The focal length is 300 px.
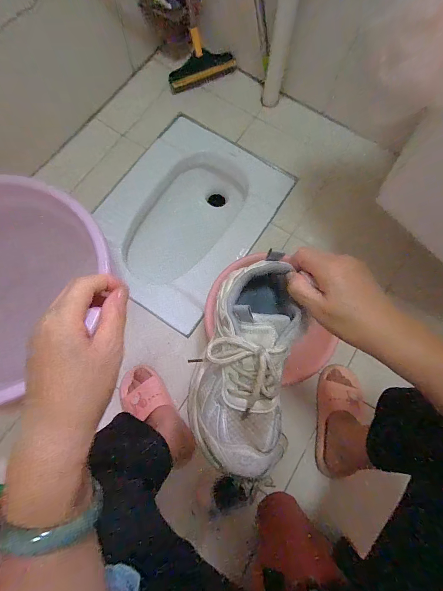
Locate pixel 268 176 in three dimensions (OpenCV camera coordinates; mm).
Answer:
(137, -349, 866)

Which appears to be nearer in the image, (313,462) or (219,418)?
(219,418)

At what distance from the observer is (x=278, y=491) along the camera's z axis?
0.657 metres

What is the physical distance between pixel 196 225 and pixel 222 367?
2.524 feet

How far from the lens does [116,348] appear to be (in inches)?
8.60

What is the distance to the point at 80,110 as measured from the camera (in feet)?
2.699

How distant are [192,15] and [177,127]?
10.89 inches

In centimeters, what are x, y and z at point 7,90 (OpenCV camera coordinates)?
(-49.3, -47.2, 68.0)

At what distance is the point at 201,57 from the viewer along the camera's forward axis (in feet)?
2.867

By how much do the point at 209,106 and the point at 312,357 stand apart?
0.816m

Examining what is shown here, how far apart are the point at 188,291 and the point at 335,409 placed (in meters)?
0.452

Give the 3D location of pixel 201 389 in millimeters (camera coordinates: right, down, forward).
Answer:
(-20, 95, 299)

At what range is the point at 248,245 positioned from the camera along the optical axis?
2.815ft

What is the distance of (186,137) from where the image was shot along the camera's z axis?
89.1 cm

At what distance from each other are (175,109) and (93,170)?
32.2 centimetres

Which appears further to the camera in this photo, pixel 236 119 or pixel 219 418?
pixel 236 119

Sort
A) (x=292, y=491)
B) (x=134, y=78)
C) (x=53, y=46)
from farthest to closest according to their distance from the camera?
1. (x=134, y=78)
2. (x=53, y=46)
3. (x=292, y=491)

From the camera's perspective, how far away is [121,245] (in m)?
0.838

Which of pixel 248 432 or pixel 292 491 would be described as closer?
pixel 248 432

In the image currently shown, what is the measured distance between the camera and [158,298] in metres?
0.768

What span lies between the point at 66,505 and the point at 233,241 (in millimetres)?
740

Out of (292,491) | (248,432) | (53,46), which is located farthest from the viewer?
(53,46)

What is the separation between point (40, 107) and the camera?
75.0cm
